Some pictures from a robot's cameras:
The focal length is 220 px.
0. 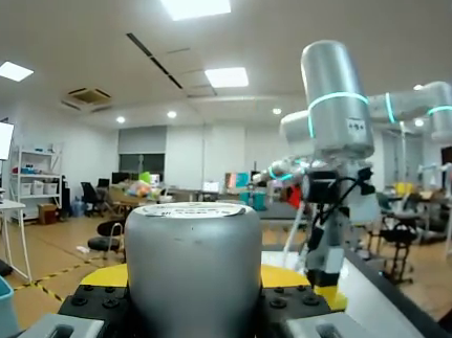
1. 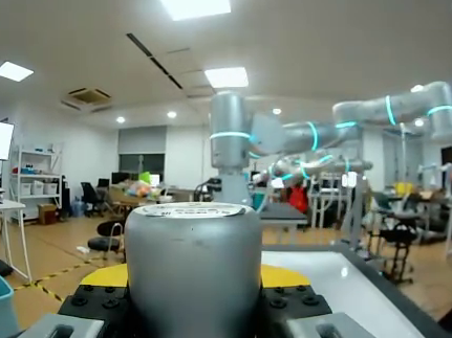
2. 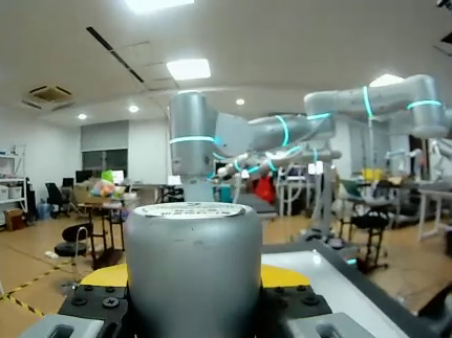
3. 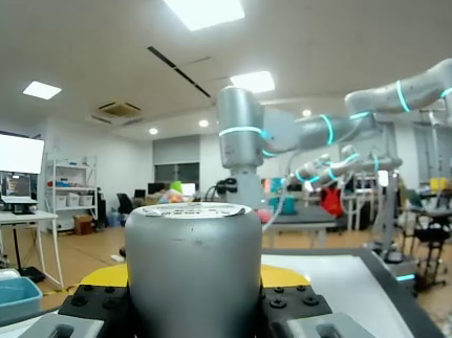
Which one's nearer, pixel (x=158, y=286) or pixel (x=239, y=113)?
Pixel (x=158, y=286)
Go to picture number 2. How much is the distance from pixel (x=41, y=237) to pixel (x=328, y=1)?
Around 4.99 meters
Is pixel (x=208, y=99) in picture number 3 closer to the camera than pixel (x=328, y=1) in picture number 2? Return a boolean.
False
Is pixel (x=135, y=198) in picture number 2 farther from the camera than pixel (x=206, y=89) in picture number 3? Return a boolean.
False
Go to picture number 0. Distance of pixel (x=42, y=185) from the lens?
Around 3.35 meters
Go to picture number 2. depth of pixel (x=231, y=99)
Around 4.48 meters
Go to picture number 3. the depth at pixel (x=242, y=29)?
Around 2.06 meters
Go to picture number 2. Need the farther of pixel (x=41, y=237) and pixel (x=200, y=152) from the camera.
Pixel (x=41, y=237)
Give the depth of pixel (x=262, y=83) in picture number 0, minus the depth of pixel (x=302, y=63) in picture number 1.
0.75 meters
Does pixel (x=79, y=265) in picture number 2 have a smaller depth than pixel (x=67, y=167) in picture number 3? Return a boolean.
True
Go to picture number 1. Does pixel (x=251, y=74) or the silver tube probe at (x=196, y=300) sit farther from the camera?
Pixel (x=251, y=74)
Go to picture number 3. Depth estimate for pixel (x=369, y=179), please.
Around 4.29 meters
